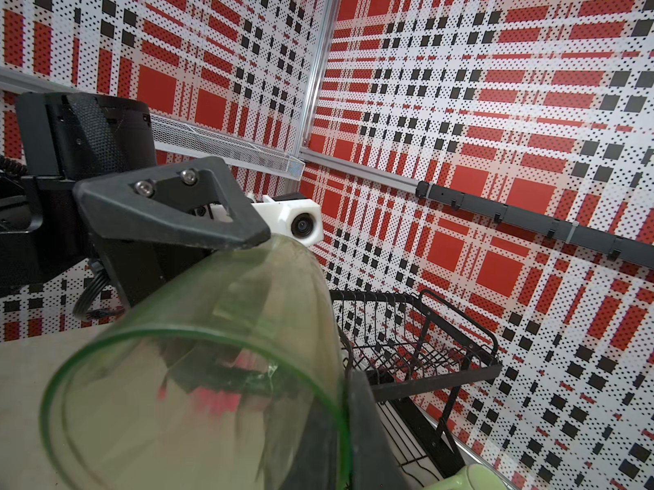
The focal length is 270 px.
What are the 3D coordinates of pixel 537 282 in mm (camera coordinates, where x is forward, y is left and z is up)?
(501, -400, -66)

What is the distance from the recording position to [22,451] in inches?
14.92

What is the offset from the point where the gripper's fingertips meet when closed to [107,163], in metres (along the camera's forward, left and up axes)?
(0.103, 0.159, 0.103)

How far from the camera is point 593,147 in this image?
0.44 meters

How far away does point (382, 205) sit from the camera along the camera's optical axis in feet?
2.37

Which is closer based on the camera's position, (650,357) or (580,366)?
(650,357)

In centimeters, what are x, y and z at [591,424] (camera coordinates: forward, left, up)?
(46.0, -46.2, -29.2)

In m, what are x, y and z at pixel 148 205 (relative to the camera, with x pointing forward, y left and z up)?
(0.126, 0.079, 0.016)

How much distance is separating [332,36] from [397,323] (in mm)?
799

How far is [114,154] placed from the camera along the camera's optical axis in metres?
0.20

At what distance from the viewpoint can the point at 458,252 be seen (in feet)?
1.96

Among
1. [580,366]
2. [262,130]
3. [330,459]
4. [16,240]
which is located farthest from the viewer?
[262,130]

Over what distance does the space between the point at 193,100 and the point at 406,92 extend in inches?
20.03

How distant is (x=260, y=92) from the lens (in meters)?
0.76

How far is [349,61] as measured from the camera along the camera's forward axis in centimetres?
77.8

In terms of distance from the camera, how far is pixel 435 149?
0.62 metres

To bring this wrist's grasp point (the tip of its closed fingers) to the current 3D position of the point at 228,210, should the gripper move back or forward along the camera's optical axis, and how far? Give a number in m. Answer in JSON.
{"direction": "forward", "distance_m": 0.047}

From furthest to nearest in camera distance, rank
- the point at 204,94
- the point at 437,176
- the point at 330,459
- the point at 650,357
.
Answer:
the point at 204,94 → the point at 437,176 → the point at 650,357 → the point at 330,459

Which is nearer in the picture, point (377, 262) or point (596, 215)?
point (596, 215)

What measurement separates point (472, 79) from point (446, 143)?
0.13 meters

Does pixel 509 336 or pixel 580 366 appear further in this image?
pixel 509 336

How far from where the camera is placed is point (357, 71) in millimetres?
759

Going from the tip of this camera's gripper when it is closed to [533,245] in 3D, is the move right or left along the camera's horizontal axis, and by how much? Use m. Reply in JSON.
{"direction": "right", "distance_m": 0.387}

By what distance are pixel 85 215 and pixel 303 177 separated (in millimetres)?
805

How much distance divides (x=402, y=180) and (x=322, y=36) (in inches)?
20.28

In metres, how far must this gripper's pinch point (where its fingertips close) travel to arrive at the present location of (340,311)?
0.76

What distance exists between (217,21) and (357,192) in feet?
1.63
